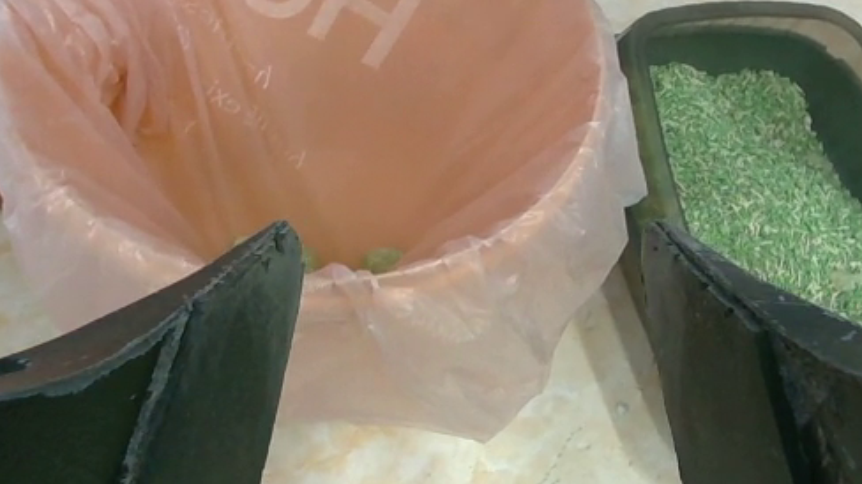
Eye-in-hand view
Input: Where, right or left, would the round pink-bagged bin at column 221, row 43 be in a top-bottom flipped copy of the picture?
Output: left
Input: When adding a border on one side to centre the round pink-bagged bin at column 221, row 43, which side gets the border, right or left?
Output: left
